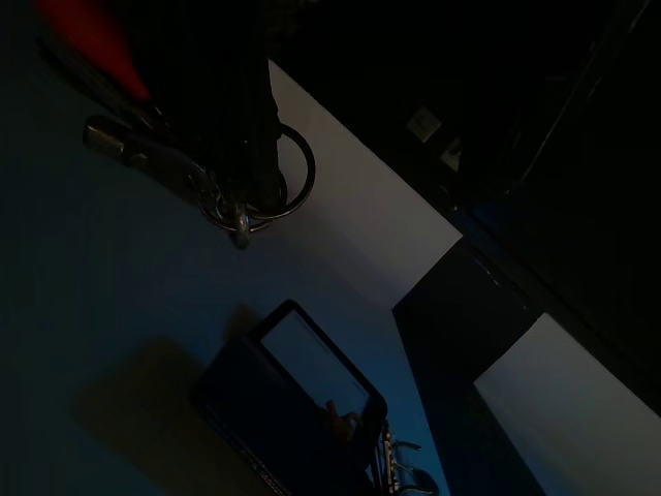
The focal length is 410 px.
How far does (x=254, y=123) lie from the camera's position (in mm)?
76

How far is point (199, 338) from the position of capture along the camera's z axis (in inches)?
9.38

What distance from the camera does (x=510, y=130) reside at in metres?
0.07

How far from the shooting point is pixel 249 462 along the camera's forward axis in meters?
0.16

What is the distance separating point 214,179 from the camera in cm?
9.7

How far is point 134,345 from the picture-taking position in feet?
0.63

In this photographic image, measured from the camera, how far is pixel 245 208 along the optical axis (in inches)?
3.98

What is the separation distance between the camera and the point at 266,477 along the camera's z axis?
15.9cm

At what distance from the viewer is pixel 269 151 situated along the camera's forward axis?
0.286ft
